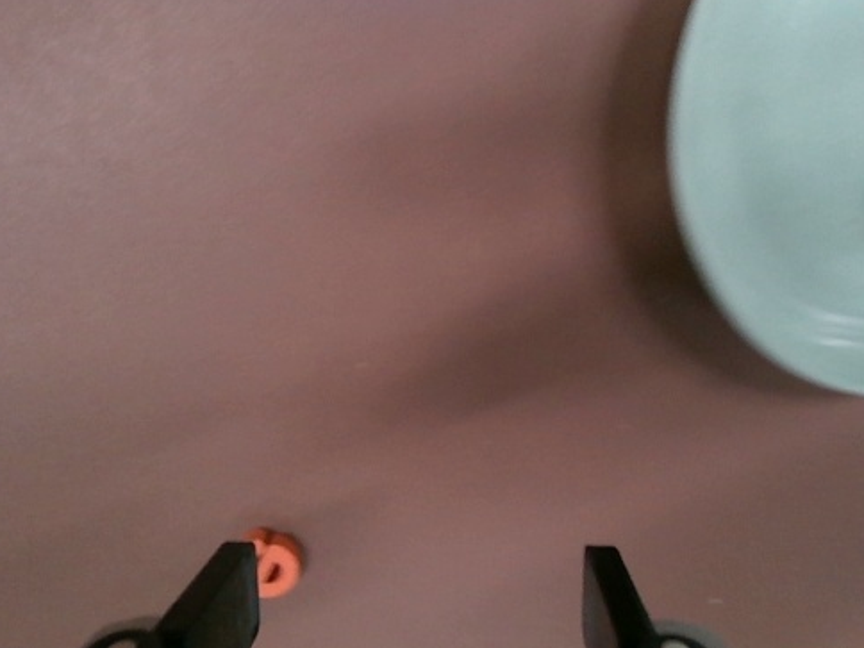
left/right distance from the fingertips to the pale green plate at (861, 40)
Right by 14.1 cm
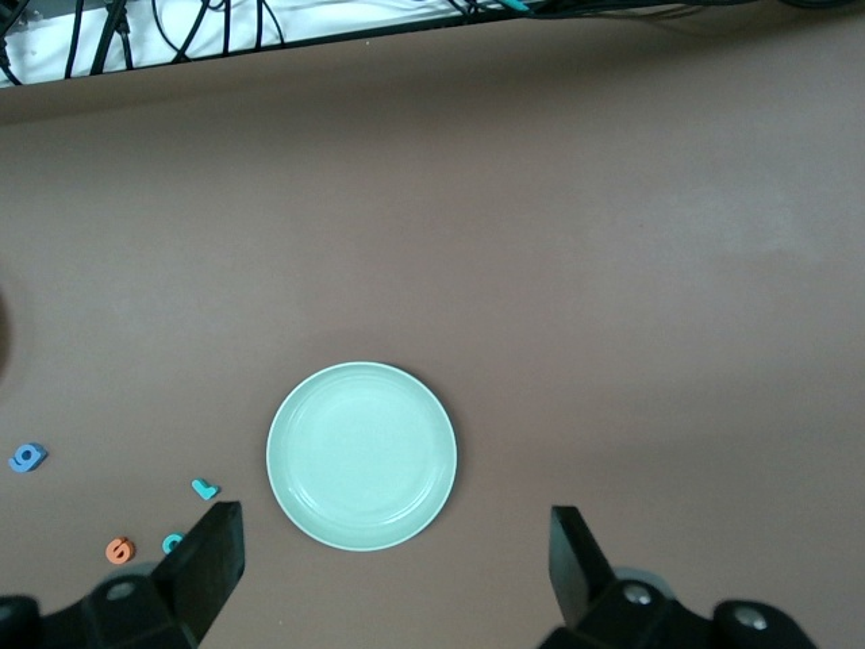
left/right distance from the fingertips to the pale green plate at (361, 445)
Left by 6.6 cm
